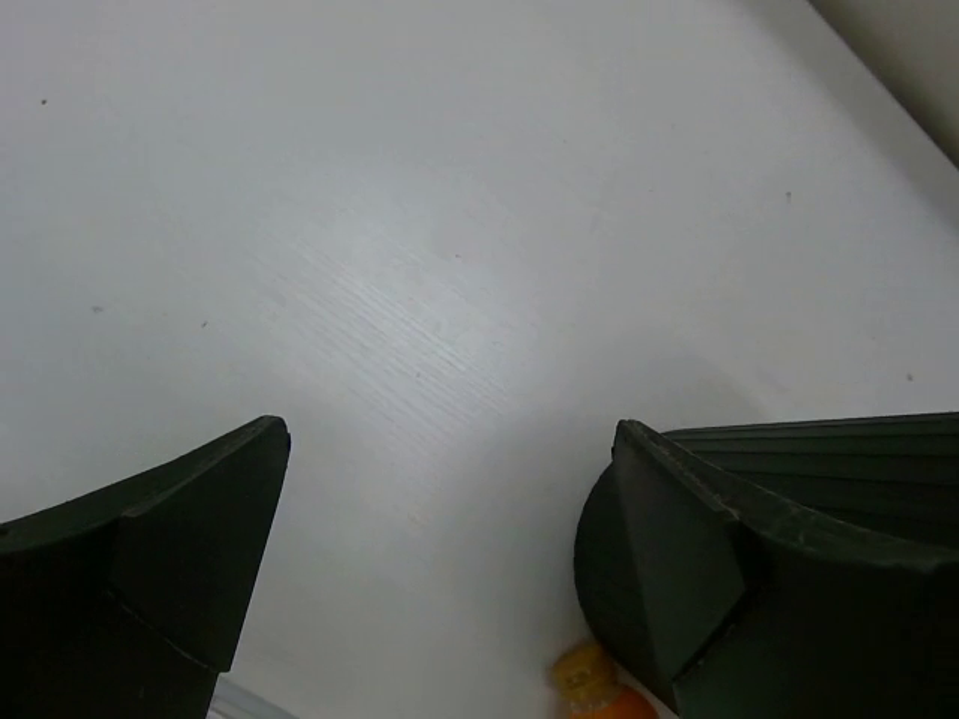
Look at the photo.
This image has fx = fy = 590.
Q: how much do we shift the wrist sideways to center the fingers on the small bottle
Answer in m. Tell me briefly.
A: Taken left-right from the claw, the small bottle is located 0.081 m to the right.
